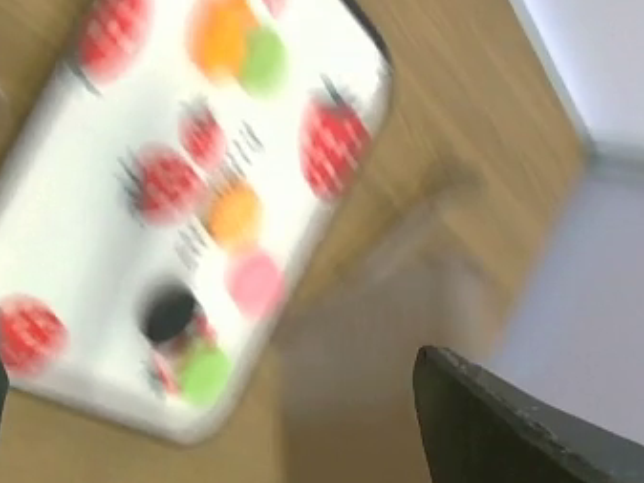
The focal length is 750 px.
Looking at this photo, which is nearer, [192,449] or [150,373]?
[150,373]

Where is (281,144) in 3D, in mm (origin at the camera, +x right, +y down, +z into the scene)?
(-32, -74, 573)

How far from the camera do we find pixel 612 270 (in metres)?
0.97

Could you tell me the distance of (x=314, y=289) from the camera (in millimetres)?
659

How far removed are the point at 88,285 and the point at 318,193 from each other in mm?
219

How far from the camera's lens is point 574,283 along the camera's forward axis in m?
0.98

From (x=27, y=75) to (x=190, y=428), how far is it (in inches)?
11.62

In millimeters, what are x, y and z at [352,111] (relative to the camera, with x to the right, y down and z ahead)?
(23, -105, 622)

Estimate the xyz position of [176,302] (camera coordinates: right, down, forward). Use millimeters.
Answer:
(-103, 43, 519)

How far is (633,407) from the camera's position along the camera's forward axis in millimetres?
893

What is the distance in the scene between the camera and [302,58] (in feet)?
1.85

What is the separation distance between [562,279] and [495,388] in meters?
0.92

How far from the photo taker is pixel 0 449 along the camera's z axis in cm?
45.5

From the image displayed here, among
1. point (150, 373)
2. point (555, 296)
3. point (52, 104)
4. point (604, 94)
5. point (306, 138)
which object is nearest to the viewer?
point (52, 104)

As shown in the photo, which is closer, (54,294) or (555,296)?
(54,294)

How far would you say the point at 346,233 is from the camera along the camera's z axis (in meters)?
0.67

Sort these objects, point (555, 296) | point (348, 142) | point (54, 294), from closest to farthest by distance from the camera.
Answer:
point (54, 294) → point (348, 142) → point (555, 296)

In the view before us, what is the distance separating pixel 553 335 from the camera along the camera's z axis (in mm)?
970

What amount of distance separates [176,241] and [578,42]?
0.49m

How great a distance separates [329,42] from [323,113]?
0.05 m

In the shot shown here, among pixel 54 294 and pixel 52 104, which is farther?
pixel 54 294

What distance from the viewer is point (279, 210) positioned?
23.26 inches

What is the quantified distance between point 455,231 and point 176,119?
0.41 meters
